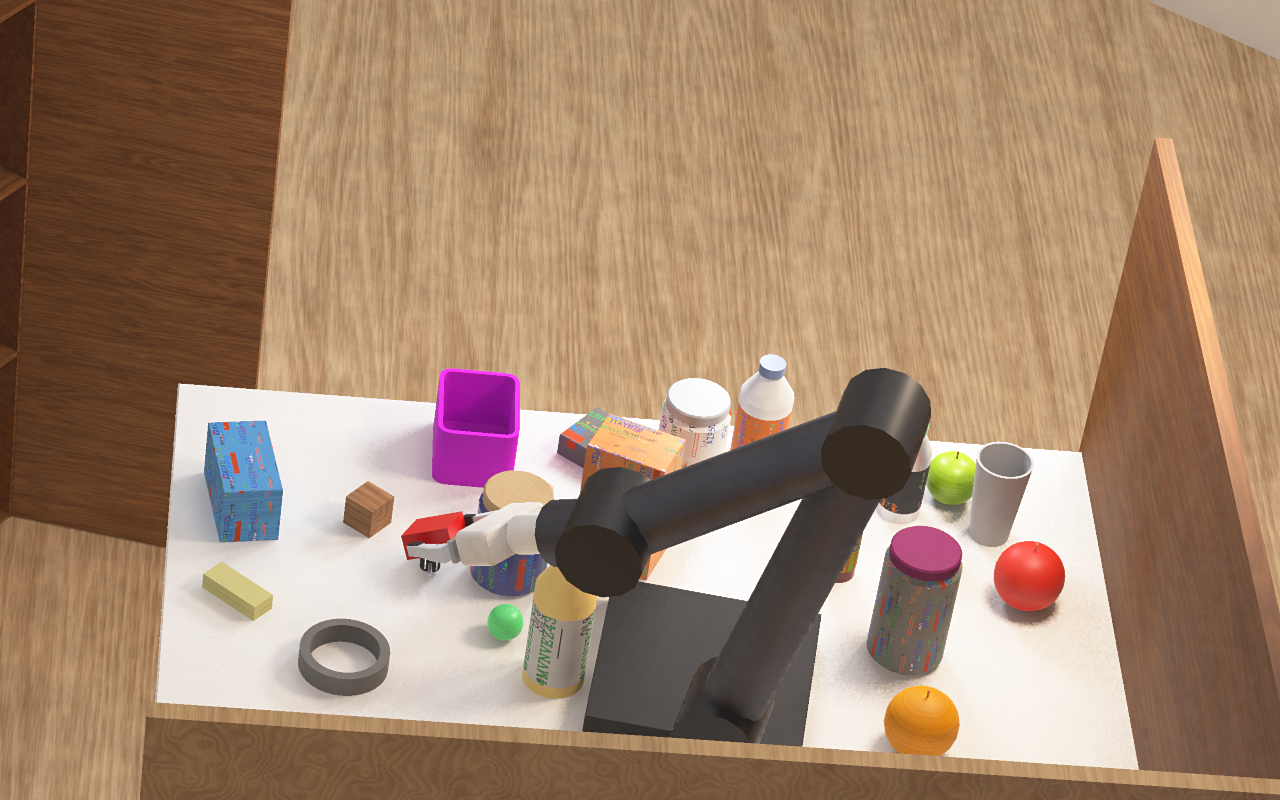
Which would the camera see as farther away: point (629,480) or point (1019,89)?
point (1019,89)
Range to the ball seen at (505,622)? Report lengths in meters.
4.80 m
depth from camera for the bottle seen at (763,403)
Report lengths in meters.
5.04 m
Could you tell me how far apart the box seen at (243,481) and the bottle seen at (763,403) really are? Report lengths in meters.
0.61 m
